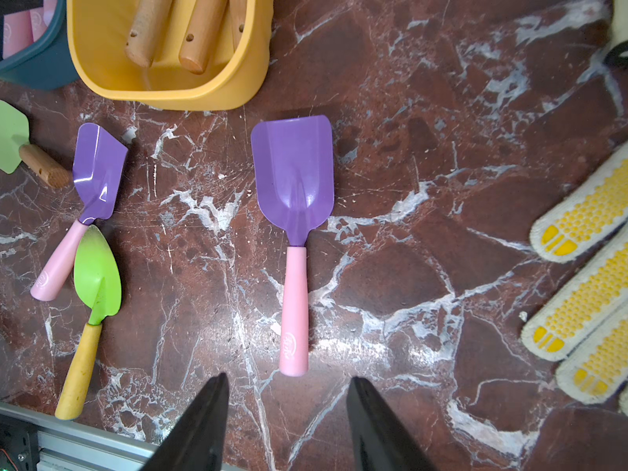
Taking 0.2 meters as the threshold, is the point at (71,304) beyond it from the camera?
Answer:
yes
Taking 0.1 meters as the threshold, is the purple shovel near (293,175) beyond it from the camera?
Answer:
yes
Taking 0.19 meters as the threshold, is the yellow handle near (79,372) beyond it from the camera?
Answer:
yes
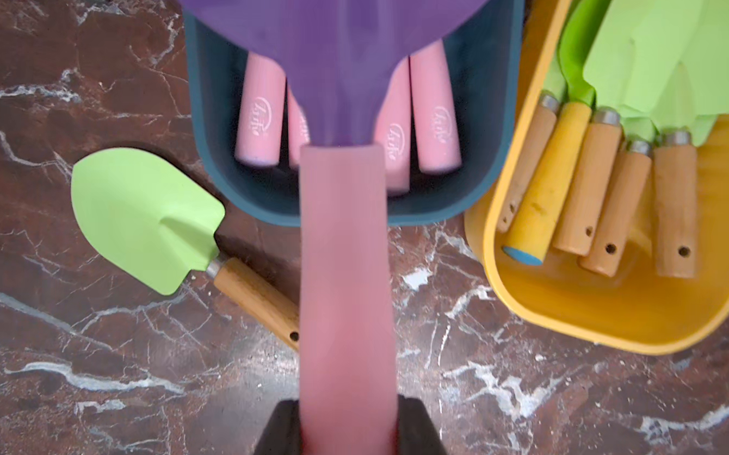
Taking 0.1 meters as the threshold, is the green shovels near (649,29) beyond it from the camera?
Answer:
yes
Taking 0.4 meters as the threshold, is the blue box near (486,124) beyond it from the camera?
Answer:
no
Taking 0.2 meters as the threshold, is the point at (452,400) beyond it from the camera?
Answer:
yes
